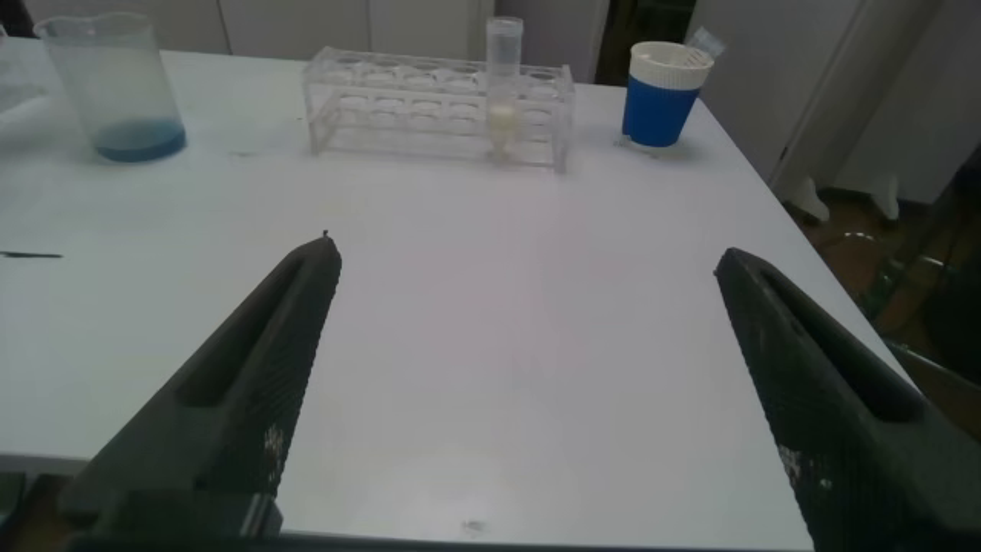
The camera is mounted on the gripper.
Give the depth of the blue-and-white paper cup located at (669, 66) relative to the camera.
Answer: 45.0 centimeters
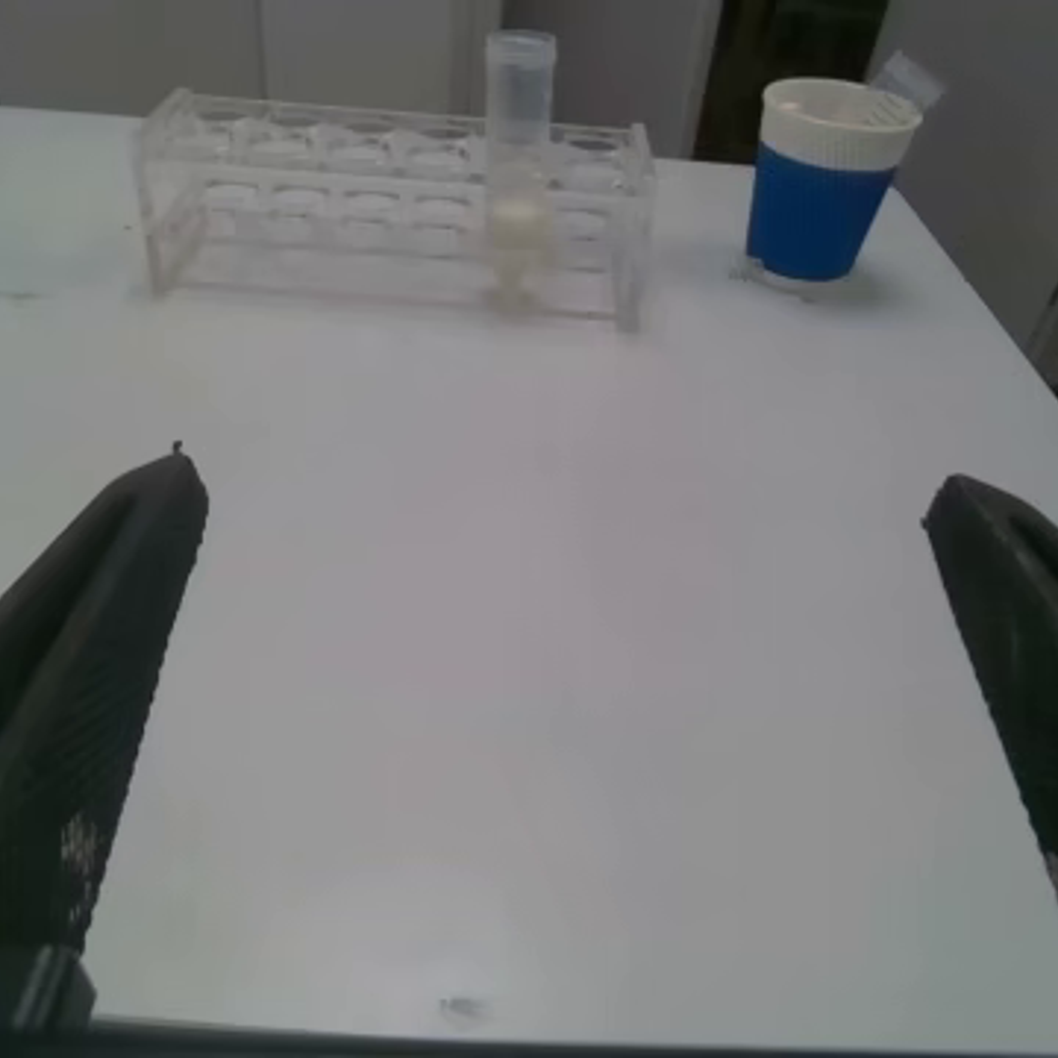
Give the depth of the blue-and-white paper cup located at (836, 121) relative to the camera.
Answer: 49.0 centimeters
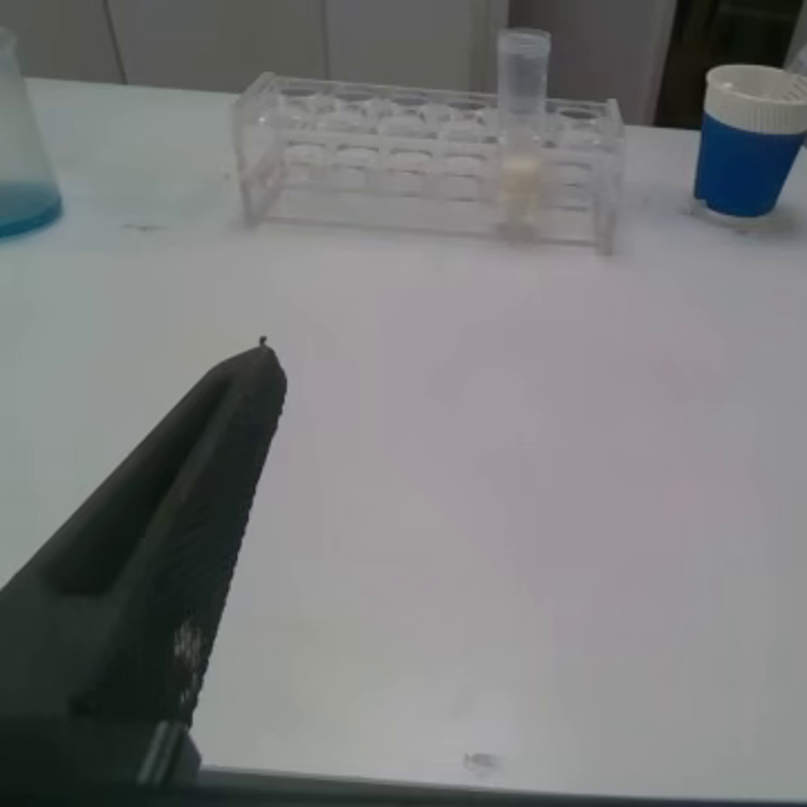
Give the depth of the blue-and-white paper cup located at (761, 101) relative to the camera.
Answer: 45.3 centimeters
